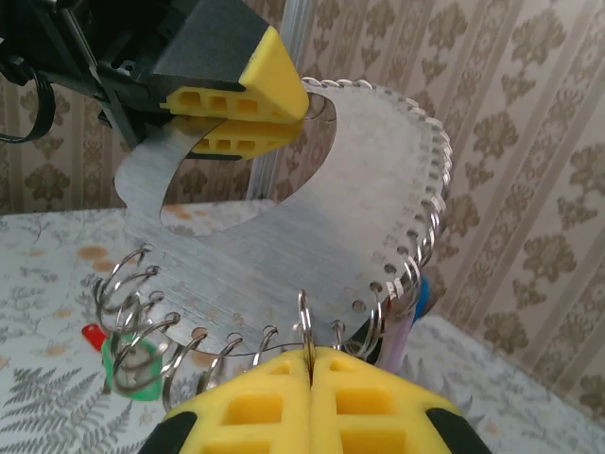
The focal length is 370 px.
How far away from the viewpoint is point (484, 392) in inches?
18.40

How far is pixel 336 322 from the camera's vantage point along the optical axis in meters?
0.11

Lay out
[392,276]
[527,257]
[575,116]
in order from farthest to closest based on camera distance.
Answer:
[527,257], [575,116], [392,276]

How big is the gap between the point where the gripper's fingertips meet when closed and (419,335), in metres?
0.50

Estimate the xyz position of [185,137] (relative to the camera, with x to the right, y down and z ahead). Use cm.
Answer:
(-5.7, -4.2, 17.4)

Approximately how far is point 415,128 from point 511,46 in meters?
0.49

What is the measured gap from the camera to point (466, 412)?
0.43 m

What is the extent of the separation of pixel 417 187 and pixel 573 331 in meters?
0.51

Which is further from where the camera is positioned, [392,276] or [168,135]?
[168,135]

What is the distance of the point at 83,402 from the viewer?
0.33 meters

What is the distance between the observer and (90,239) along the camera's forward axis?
56.4 centimetres

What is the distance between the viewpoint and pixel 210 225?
2.329 feet

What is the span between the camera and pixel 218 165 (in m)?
0.88

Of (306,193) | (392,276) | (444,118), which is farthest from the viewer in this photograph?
(444,118)

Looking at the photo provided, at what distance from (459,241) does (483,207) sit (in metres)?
0.07

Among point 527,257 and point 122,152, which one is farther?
point 122,152

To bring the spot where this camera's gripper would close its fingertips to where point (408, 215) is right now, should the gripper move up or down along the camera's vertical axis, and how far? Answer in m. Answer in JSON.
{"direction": "up", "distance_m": 0.040}

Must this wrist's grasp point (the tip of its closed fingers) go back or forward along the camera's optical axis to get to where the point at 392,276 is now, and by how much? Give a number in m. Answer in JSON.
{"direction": "forward", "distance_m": 0.030}

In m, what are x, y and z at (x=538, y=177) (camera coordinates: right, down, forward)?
(0.334, -0.071, 0.524)

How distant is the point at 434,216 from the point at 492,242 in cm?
50.2

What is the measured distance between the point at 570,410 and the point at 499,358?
0.10m

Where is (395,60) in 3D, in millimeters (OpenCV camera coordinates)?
(166, -306, 674)

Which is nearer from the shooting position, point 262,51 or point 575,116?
point 262,51

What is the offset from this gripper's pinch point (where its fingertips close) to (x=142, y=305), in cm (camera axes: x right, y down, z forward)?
(-5.3, -1.1, 2.4)

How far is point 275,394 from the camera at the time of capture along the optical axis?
71 millimetres

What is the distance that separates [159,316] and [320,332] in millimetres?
51

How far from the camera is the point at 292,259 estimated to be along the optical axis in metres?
0.13
